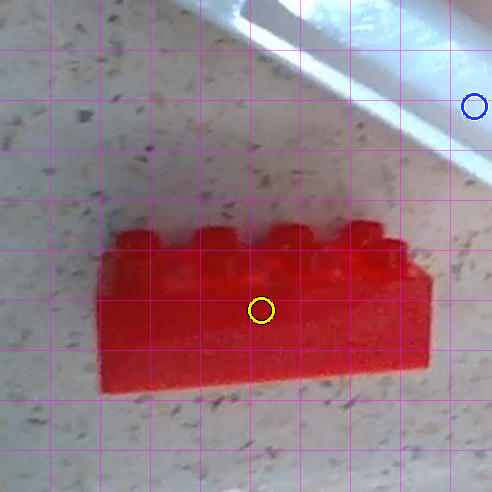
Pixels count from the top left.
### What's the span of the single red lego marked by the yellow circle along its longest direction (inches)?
2.5

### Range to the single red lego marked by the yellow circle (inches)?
6.0

